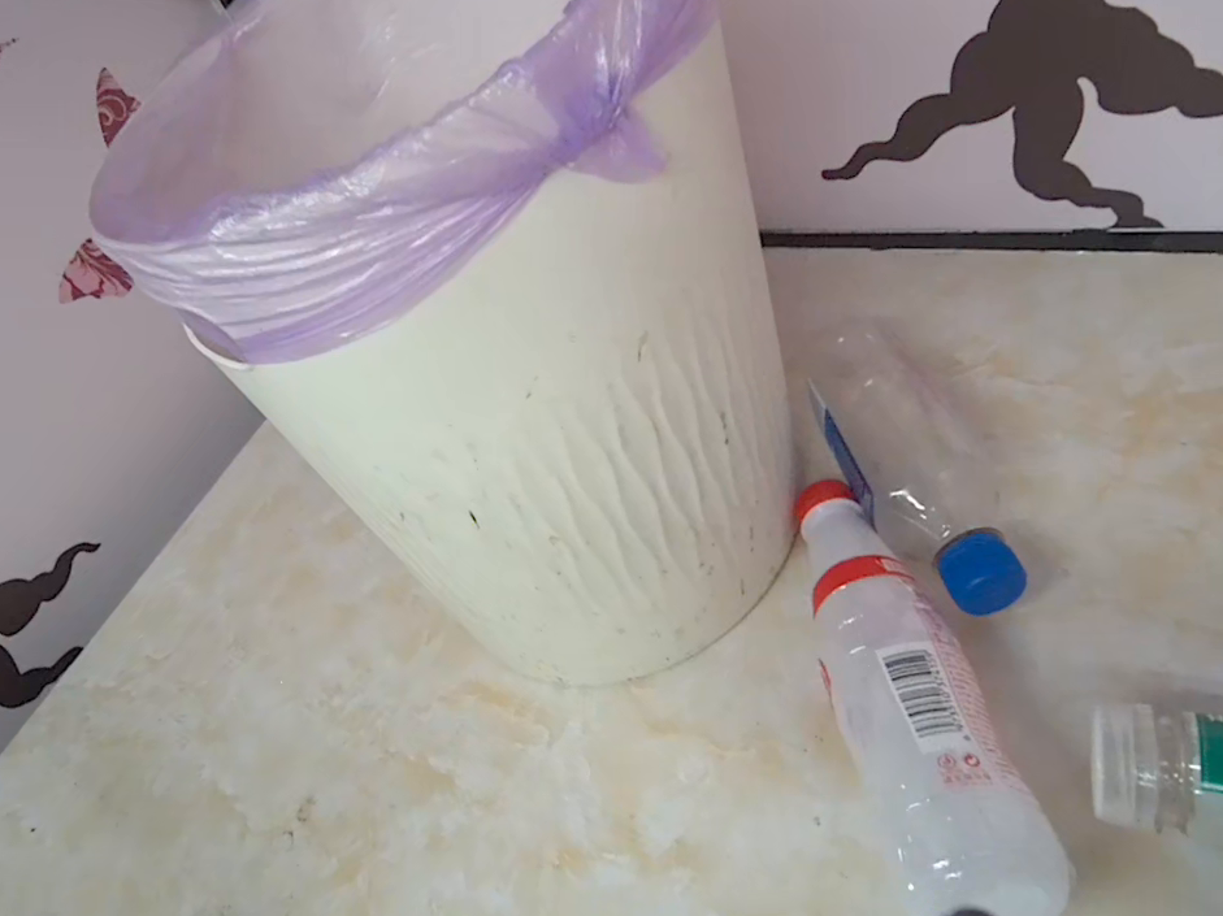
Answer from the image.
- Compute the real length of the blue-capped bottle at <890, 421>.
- Approx. 159 mm.
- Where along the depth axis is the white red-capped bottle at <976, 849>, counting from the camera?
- Approx. 292 mm.
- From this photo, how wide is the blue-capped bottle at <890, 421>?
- Approx. 61 mm.
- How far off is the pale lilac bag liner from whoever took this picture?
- Approx. 265 mm.
